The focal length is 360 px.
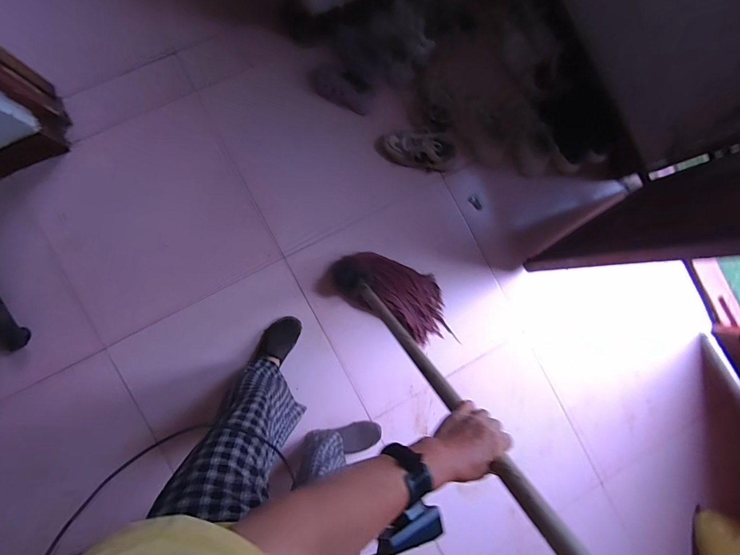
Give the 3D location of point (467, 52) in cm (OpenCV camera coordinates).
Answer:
(31.8, -73.4, 116.2)

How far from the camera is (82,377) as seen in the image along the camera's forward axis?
105.9 centimetres

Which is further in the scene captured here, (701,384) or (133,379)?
(701,384)

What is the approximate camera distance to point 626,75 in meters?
1.052

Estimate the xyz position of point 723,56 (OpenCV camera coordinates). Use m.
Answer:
(0.874, -0.547, 0.880)

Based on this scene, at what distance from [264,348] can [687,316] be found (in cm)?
142.3

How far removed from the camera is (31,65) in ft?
4.779

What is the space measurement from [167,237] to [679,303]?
1764mm

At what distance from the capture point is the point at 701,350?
4.025 feet

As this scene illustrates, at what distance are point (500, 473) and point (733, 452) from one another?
156.1cm

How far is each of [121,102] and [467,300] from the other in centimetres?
122.7

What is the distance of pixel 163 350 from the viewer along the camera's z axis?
114.3 cm

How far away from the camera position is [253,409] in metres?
0.662

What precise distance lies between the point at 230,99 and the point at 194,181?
298 mm

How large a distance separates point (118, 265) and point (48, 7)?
1.151 m

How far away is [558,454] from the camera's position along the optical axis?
45.77 inches

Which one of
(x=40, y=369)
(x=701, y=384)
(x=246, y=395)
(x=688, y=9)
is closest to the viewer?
(x=246, y=395)

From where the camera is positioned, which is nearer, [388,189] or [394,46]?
[394,46]

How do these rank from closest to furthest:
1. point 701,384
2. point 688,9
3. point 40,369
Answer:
point 688,9 < point 40,369 < point 701,384

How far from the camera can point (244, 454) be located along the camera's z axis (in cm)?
55.0

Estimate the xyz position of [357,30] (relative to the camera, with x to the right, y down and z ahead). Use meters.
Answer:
(-0.038, -0.736, 1.061)

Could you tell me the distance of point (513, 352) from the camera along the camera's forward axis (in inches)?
47.19

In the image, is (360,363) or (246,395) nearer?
(246,395)
